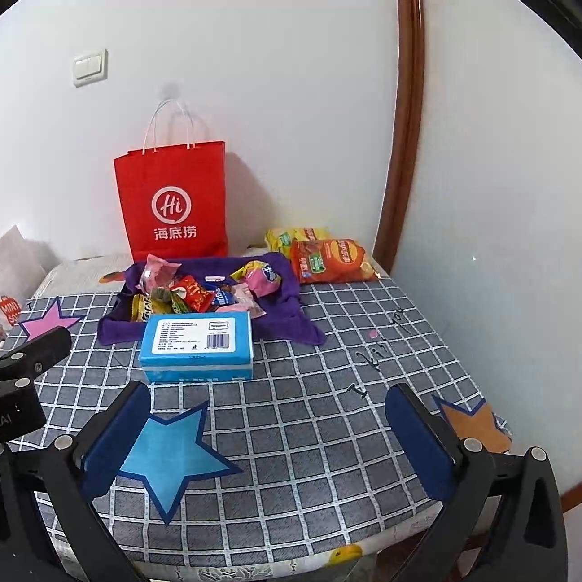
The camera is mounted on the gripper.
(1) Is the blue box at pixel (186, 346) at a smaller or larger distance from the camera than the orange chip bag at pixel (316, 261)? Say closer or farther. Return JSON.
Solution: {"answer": "closer"}
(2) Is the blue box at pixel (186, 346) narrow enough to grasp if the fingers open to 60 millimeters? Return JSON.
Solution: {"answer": false}
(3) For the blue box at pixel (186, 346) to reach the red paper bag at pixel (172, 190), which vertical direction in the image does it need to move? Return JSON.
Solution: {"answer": "up"}
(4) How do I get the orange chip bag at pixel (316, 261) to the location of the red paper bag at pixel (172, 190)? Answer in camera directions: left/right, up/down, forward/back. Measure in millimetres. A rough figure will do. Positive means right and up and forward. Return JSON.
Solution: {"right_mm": -297, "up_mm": 139, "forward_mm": -74}
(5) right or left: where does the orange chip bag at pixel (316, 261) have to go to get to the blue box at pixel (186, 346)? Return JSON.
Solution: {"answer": "left"}
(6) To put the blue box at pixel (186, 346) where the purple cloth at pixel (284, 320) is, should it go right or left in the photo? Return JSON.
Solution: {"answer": "right"}
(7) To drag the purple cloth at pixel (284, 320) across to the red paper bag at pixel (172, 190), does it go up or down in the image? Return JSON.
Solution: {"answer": "up"}
